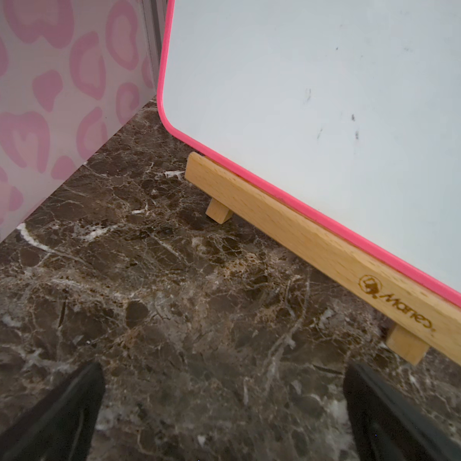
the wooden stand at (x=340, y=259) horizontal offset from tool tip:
right: 6.2 cm
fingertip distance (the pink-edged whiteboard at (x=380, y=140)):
11.4 cm
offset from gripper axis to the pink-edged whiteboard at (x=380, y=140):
right: 7.0 cm, up: 7.0 cm
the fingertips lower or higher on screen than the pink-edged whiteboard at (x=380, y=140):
lower
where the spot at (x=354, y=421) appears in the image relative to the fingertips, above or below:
below
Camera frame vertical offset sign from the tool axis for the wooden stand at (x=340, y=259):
up
